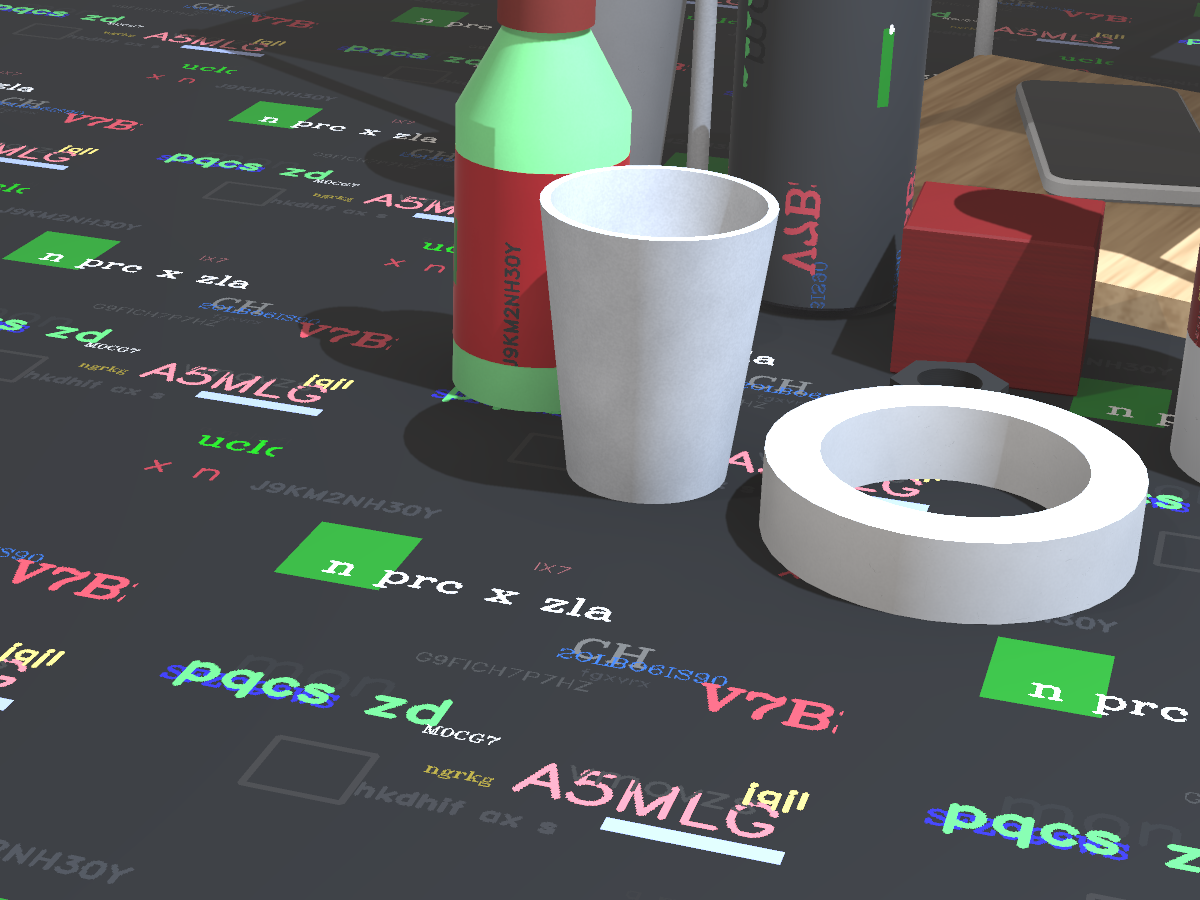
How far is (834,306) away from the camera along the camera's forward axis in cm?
83.0

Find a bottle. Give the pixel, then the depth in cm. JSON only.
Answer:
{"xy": [503, 166], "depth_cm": 71.9}

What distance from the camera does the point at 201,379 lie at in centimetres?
76.4

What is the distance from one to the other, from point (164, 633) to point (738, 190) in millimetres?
215

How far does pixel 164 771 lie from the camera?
0.550 metres

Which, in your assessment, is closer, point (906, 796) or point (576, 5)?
point (906, 796)

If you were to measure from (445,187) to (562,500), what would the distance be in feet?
0.963

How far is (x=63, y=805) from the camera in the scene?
536 millimetres

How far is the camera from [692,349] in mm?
667

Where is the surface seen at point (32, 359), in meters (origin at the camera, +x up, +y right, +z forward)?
(0.029, -0.185, 0.774)

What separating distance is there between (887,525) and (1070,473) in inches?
3.28

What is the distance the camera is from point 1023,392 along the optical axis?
0.779 m

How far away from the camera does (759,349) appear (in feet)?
2.643

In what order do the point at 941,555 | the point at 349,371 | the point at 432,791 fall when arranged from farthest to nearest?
1. the point at 349,371
2. the point at 941,555
3. the point at 432,791

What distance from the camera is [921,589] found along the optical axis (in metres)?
0.629

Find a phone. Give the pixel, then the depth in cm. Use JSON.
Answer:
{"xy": [1112, 142], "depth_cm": 97.1}

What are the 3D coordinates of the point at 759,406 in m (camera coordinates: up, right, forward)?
(0.014, 0.051, 0.760)

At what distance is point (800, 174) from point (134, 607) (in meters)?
0.300

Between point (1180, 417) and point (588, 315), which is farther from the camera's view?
point (1180, 417)
